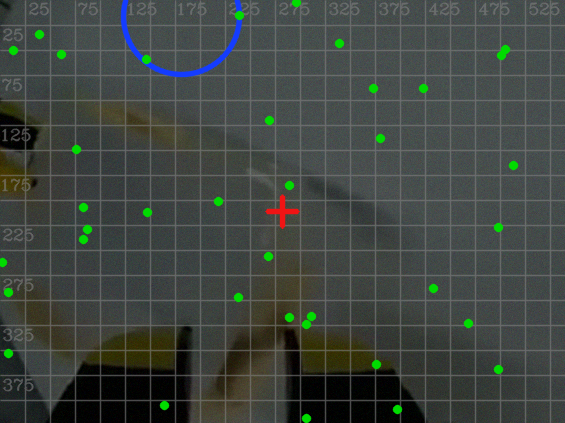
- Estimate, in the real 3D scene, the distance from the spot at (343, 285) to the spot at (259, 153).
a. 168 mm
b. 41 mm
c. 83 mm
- c. 83 mm
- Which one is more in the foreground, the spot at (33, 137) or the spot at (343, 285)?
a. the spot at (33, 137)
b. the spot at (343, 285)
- b. the spot at (343, 285)
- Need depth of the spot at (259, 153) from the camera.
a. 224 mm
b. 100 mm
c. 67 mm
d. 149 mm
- a. 224 mm
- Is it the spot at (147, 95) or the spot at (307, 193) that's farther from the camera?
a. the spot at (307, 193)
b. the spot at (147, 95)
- b. the spot at (147, 95)
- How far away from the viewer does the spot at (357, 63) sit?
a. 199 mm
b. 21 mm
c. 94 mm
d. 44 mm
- a. 199 mm
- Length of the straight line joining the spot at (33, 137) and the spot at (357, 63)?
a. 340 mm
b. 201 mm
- b. 201 mm
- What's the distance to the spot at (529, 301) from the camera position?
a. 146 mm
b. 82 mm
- a. 146 mm
